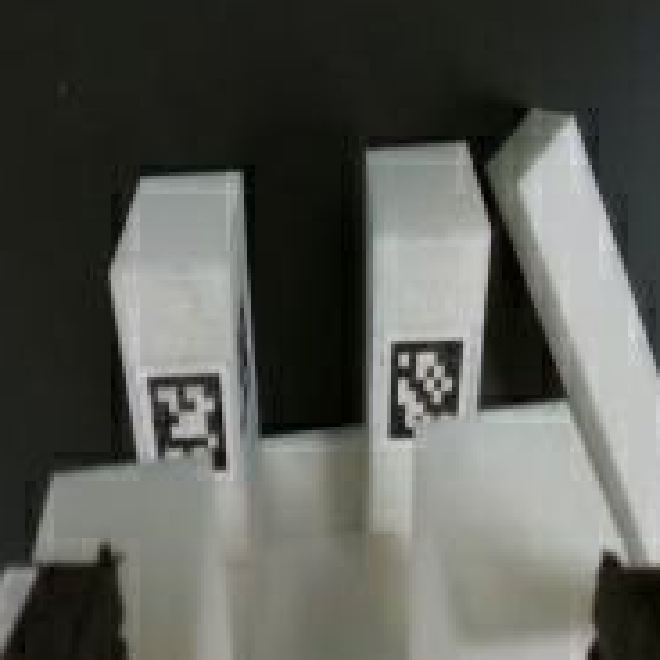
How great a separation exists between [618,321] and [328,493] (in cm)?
10.3

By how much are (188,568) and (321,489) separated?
0.114 m

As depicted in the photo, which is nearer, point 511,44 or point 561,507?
point 561,507

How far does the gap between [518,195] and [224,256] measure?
9.3 cm

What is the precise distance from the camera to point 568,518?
0.100 m

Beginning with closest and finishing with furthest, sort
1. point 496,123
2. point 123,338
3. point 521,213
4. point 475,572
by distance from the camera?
1. point 475,572
2. point 123,338
3. point 521,213
4. point 496,123

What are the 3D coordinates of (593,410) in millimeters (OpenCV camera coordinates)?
(87, 15, 189)

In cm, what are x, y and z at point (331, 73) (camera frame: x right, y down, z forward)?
(0.1, -5.1, 19.8)

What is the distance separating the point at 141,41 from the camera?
0.628 ft

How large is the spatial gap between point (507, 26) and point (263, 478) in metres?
0.126

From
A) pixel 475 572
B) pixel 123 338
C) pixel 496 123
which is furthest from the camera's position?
pixel 496 123

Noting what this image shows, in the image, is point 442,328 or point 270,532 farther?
point 270,532

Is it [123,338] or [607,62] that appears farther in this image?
[607,62]

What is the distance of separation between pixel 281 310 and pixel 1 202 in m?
0.099

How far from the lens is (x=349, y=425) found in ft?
0.704

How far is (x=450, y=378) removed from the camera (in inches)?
6.52

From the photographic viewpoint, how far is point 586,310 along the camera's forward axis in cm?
18.1

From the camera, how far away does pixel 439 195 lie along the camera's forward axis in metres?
0.157

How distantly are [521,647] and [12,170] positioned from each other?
18.4 cm

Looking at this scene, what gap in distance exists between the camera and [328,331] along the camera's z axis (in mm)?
209

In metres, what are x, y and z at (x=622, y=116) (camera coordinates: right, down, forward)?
(0.106, -0.044, 0.208)

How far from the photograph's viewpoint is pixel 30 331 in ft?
0.660

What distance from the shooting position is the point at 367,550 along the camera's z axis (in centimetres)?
19.8
